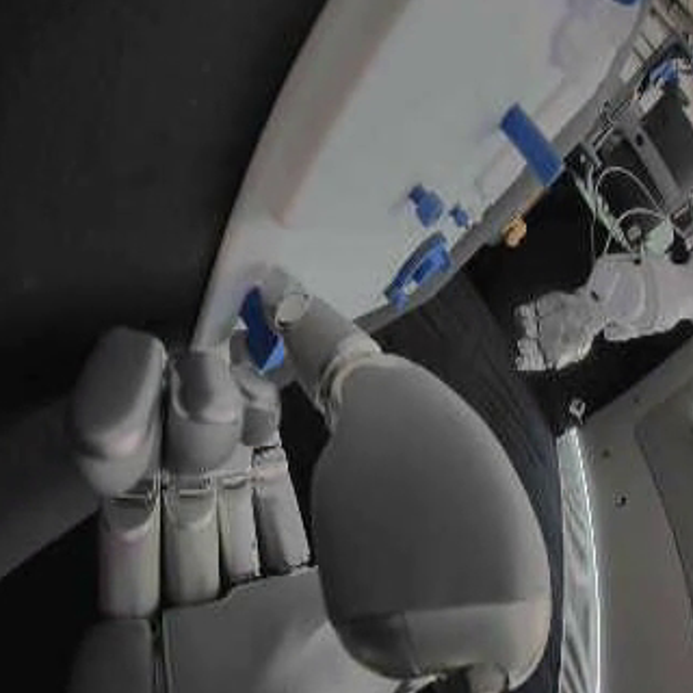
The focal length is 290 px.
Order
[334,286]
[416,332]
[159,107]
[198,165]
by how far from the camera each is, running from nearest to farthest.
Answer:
[159,107]
[198,165]
[334,286]
[416,332]

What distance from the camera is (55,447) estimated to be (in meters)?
0.09

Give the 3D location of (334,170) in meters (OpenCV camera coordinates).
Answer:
(-0.003, -0.043, 0.085)

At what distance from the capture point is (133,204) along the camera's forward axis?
2.47 inches

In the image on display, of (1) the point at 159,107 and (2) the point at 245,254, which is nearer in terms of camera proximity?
(1) the point at 159,107

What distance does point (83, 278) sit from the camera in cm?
6.2

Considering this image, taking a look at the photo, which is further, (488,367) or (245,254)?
(488,367)

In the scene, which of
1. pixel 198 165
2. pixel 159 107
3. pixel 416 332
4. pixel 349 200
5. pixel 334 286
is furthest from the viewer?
pixel 416 332

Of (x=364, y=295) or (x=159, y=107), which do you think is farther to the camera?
(x=364, y=295)

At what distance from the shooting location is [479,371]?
173.9 cm

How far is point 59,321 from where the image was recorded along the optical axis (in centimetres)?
6.2

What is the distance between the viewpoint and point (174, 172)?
6.7 cm

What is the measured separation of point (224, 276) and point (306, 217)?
1.55 inches

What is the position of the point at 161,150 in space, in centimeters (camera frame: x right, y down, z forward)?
(-4.4, -4.2, 5.9)

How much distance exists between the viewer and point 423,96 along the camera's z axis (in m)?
0.08

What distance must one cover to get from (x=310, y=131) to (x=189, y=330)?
9.1cm

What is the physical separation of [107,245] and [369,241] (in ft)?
0.48

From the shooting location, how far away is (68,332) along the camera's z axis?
0.219 feet

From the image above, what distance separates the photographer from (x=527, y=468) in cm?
165.1

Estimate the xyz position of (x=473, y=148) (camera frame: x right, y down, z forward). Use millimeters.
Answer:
(74, -92, 150)

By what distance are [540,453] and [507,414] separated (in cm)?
53.8

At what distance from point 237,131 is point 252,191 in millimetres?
18
